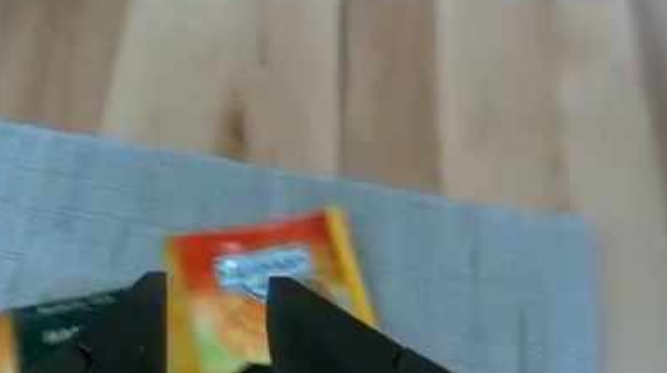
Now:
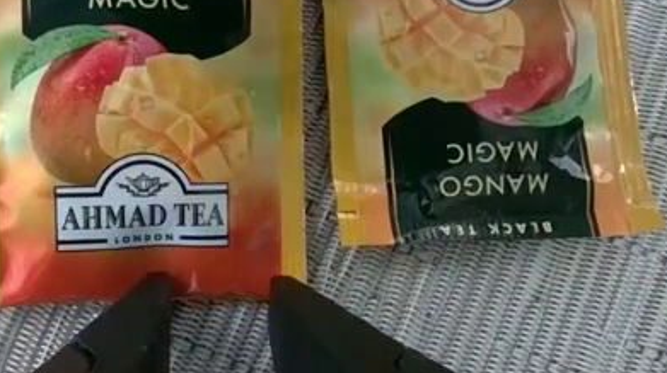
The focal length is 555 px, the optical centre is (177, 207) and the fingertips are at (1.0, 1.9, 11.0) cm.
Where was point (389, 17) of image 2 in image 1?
[216, 312]
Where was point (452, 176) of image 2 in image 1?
out of view
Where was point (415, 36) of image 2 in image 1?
[232, 322]
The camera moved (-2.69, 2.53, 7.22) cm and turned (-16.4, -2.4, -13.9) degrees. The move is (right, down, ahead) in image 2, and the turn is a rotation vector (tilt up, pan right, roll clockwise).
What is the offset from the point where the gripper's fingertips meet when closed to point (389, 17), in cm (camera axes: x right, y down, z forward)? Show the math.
Match in image 1: (216, 312)
Lens distortion: small
Without the rotation = (216, 312) rotated by (16.4, 2.4, 13.9) degrees = (232, 162)
Shift in x = 232 - 389 = -157 px
Pixels from centre = 232 - 177 = 55 px
Depth = (focal length * move right - pixels from centre * move ahead) / shift = (555 * (-2.69) - 55 * 7.22) / (-157) = (-1492.95 - 397.1) / (-157) = -1890.05 / (-157) = 12.0 cm
Right of the camera = (x - centre x) * depth / focal length = (389 - 177) * 12.0 / 555 = 4.6 cm
Down from the camera = (y - centre y) * depth / focal length = (17 - 207) * 12.0 / 555 = -4.1 cm
From the fingertips = (right, down, depth) - fingertips = (4.6, -4.1, 12.0) - (1.0, 1.9, 11.0) = (3.6, -6.0, 1.0) cm
Would the fingertips close on that exact spot? no
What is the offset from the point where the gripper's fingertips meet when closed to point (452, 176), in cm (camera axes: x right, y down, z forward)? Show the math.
Match in image 1: out of view, so can't triangulate
Depth ≈ 11.3 cm
Right of the camera = (x - centre x) * depth / focal length = (452 - 177) * 11.3 / 555 = 5.6 cm
Down from the camera = (y - centre y) * depth / focal length = (176 - 207) * 11.3 / 555 = -0.6 cm
From the fingertips = (right, down, depth) - fingertips = (5.6, -0.6, 11.3) - (1.0, 1.9, 11.0) = (4.6, -2.5, 0.3) cm
Would the fingertips close on that exact spot? no
